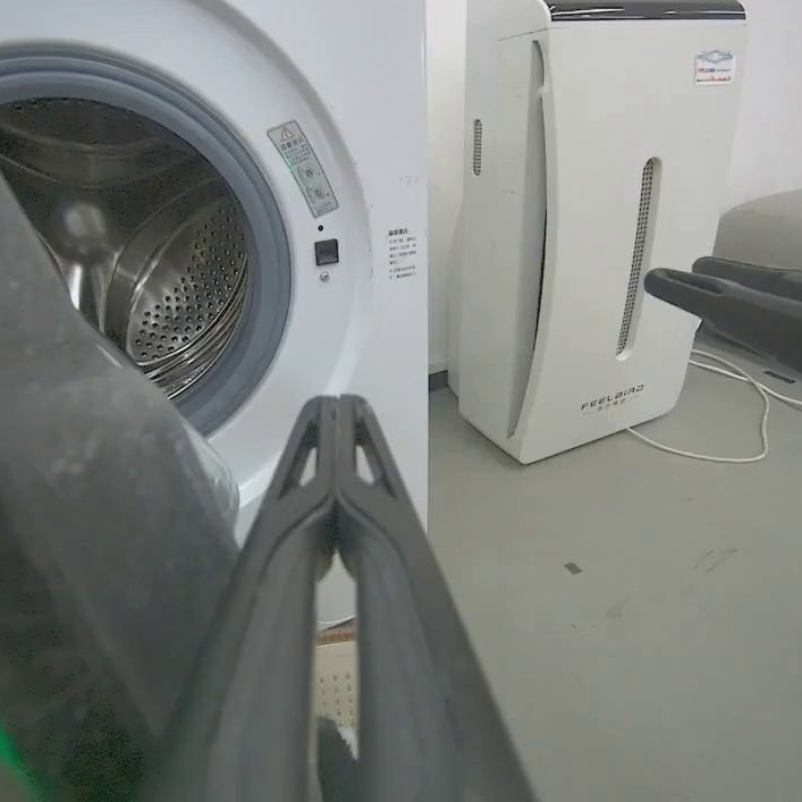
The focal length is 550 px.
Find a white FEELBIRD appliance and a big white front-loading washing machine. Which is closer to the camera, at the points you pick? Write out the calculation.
White FEELBIRD appliance: pixel (607, 62), depth ≈ 68.6 cm
Big white front-loading washing machine: pixel (248, 83), depth ≈ 42.0 cm
Compare the depths: 42.0 < 68.6
Answer: big white front-loading washing machine
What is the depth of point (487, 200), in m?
0.87
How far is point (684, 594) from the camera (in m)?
0.71
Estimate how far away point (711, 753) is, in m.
0.54
